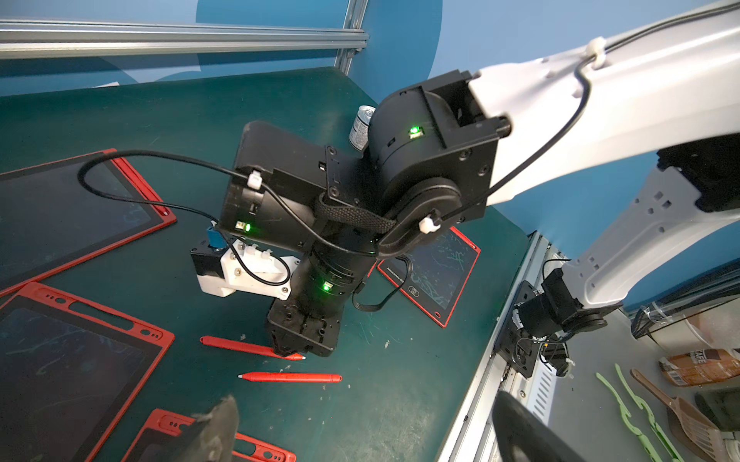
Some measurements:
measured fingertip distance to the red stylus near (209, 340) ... 258 mm
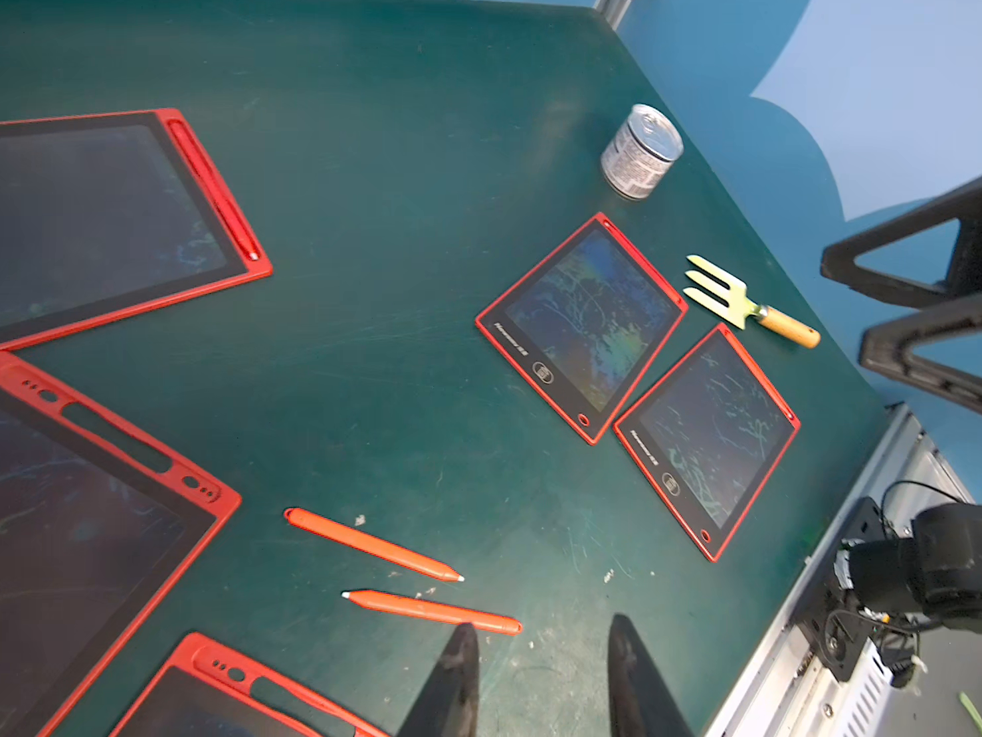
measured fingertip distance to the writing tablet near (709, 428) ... 387 mm
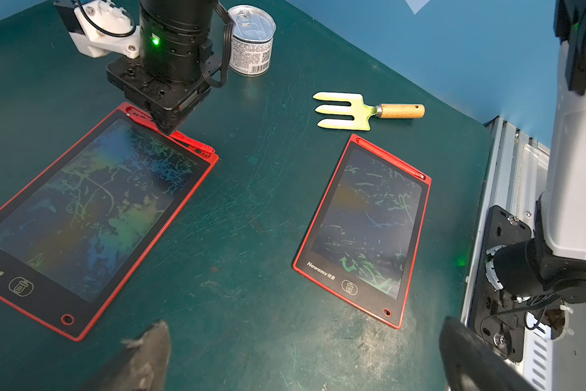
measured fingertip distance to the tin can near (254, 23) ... 401 mm
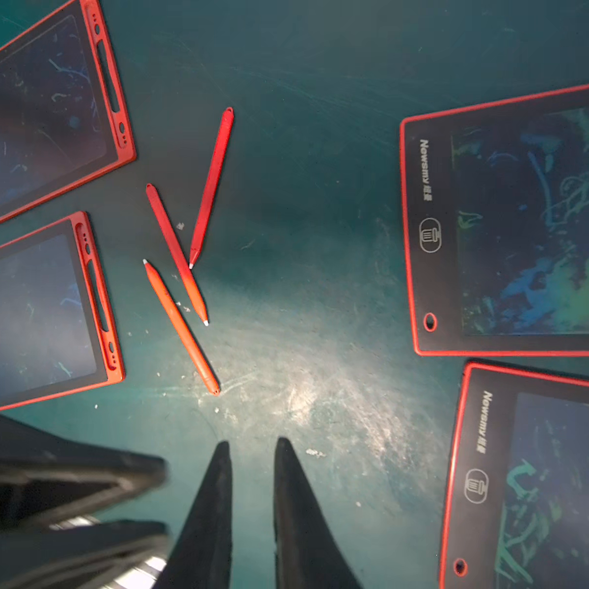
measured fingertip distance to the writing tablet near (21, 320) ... 307 mm
